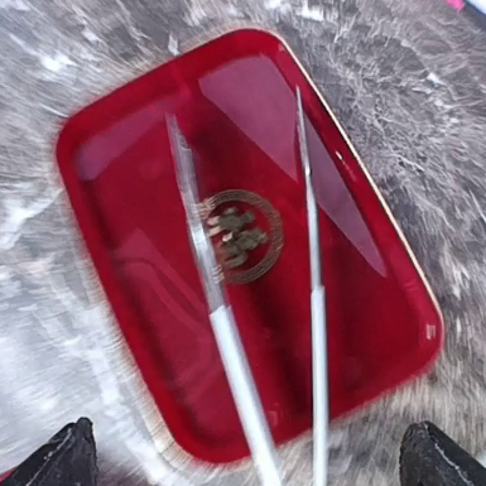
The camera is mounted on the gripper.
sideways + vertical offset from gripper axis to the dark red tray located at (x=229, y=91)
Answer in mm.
The gripper should go 13 millimetres to the left and 52 millimetres up.
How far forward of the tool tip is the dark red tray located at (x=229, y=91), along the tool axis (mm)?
Looks like 221 millimetres.
